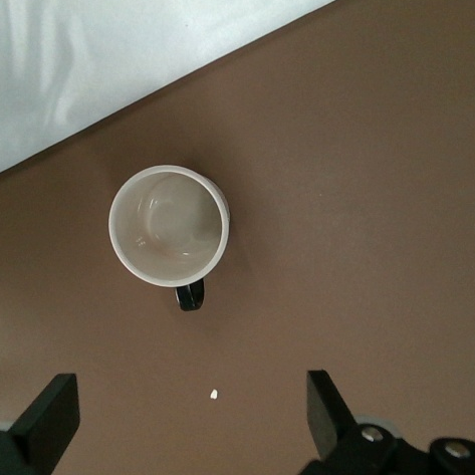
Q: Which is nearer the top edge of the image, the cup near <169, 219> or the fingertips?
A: the cup near <169, 219>
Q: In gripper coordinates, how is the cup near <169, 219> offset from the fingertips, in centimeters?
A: left 3.7 cm / up 5.0 cm / forward 22.9 cm
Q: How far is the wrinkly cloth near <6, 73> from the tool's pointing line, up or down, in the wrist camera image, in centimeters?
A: up 19.3 cm
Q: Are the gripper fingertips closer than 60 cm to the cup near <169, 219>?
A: yes
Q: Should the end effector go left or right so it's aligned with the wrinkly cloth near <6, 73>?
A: left
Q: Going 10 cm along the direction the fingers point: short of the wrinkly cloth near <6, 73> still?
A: yes
